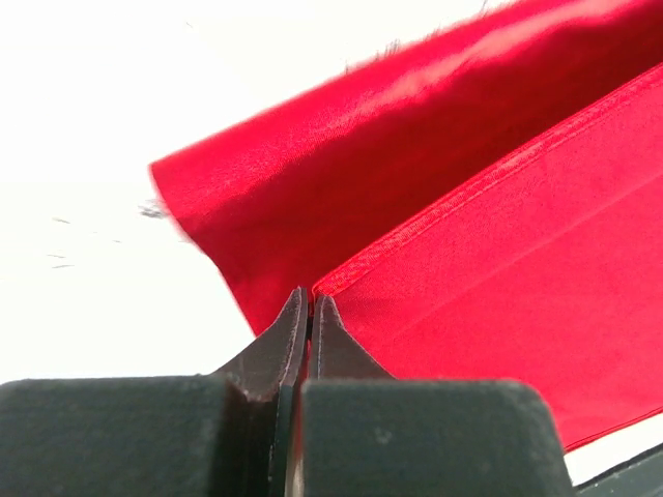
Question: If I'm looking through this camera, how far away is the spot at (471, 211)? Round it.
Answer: About 19 cm.

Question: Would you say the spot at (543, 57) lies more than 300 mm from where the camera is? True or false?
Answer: False.

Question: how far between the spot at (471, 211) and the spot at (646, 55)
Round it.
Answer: About 10 cm.

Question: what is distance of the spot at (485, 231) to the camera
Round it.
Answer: About 19 cm.

